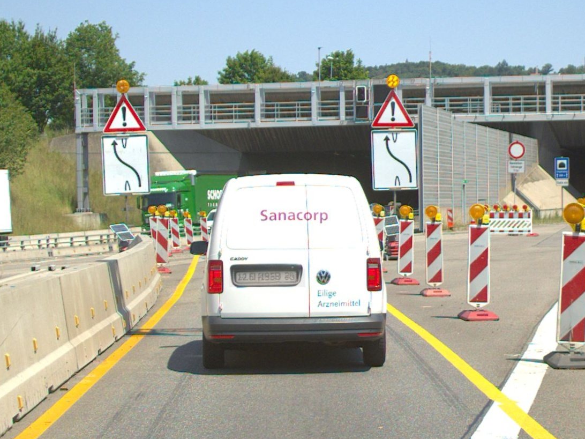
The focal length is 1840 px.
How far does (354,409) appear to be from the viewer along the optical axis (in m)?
13.9

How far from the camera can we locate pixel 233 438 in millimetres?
12235

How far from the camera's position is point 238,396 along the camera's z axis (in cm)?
1492

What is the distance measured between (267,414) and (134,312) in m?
8.61

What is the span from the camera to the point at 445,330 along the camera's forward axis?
72.9 feet

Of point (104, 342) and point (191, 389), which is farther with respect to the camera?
point (104, 342)

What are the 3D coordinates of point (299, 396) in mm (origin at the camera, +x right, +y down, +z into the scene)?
(56, 1417, 14788)

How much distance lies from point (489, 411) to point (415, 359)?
4.70 m

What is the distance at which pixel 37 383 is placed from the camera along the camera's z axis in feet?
44.6

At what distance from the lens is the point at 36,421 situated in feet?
43.5

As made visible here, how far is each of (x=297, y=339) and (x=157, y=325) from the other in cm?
765

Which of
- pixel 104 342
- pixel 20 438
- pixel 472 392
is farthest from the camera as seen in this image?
pixel 104 342

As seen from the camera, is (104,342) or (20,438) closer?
(20,438)

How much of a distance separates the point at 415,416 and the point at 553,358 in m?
5.00

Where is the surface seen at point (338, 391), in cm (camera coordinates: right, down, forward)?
(38, 144, 1543)

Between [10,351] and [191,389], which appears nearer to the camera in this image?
[10,351]

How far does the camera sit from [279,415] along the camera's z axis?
13.6 meters

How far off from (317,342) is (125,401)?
2435mm

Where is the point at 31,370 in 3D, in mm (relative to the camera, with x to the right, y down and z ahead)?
(-1934, 1110, 13674)

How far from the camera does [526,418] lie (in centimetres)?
1314

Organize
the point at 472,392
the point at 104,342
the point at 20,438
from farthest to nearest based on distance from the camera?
1. the point at 104,342
2. the point at 472,392
3. the point at 20,438

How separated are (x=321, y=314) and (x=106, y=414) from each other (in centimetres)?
318

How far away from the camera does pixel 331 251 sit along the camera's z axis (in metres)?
16.4
